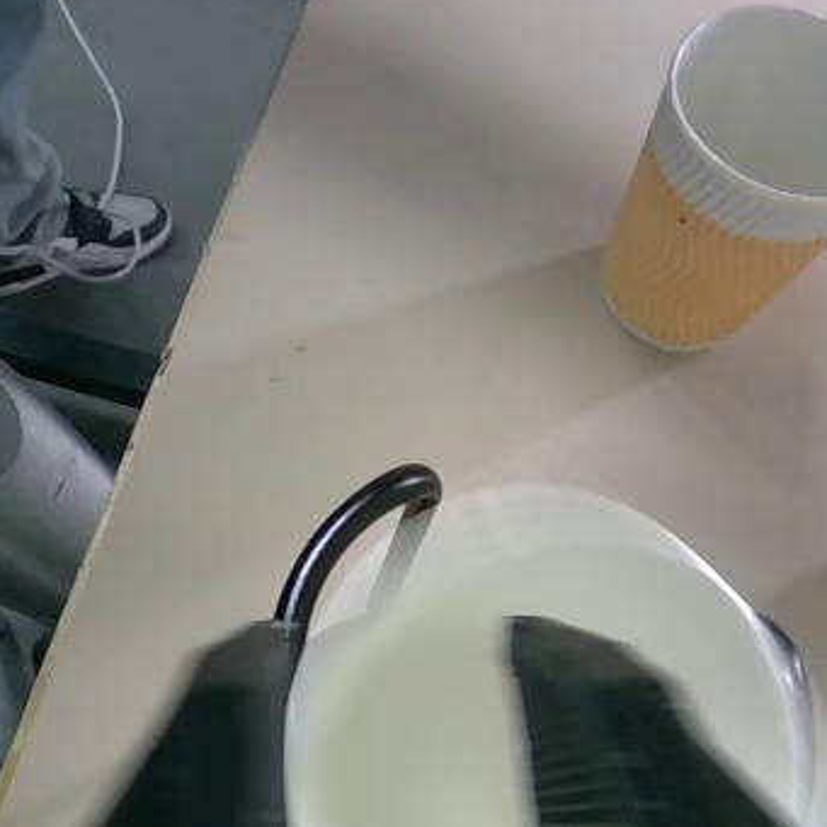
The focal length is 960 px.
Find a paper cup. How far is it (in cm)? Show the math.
Position in the image: (784, 132)
Endpoints: (665, 92), (814, 255)
Size in pixels = sqrt((814 - 665)^2 + (255 - 92)^2) = 221 px
True size: about 6.4 cm
Depth = focal length * true size / size in pixels = 960 * 6.4 / 221 = 27.8 cm
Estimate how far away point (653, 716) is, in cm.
7.6
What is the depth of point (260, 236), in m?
0.344
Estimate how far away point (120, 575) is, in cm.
29.2
